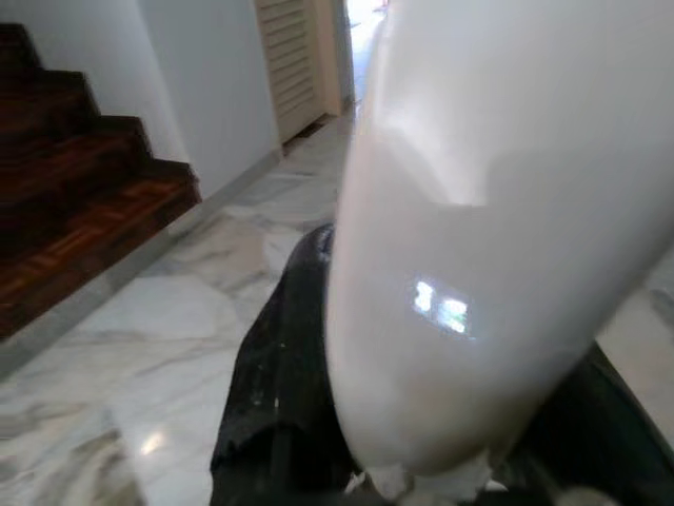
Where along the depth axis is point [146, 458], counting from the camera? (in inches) 34.3
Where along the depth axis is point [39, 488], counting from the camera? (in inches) 33.4
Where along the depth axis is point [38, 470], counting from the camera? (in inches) 34.6
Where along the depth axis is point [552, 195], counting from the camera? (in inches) 2.2
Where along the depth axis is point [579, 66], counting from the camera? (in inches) 2.1
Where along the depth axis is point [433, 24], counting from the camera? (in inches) 2.3
